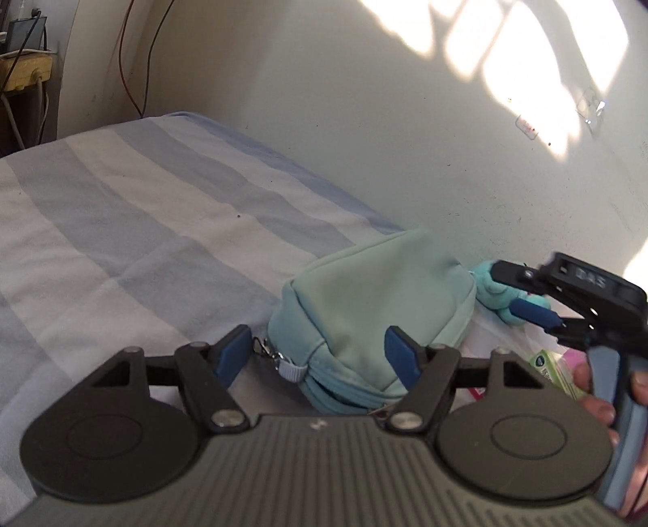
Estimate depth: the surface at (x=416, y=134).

It's 33.7 centimeters away.

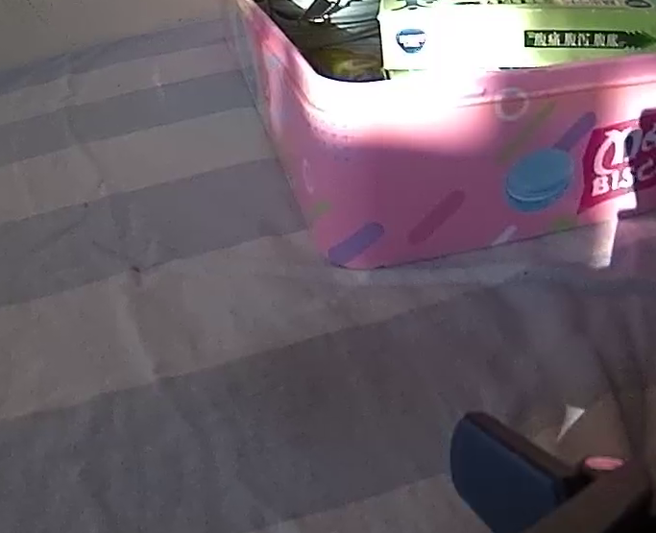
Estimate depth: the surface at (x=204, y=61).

It's 44.8 centimeters away.

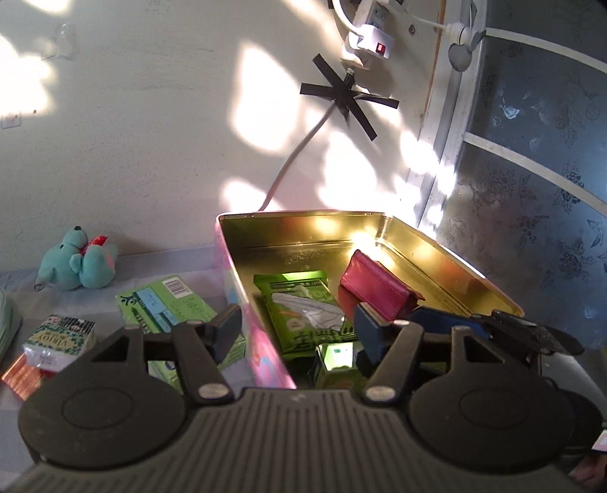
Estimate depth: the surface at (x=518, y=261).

It's 47.2 centimeters away.

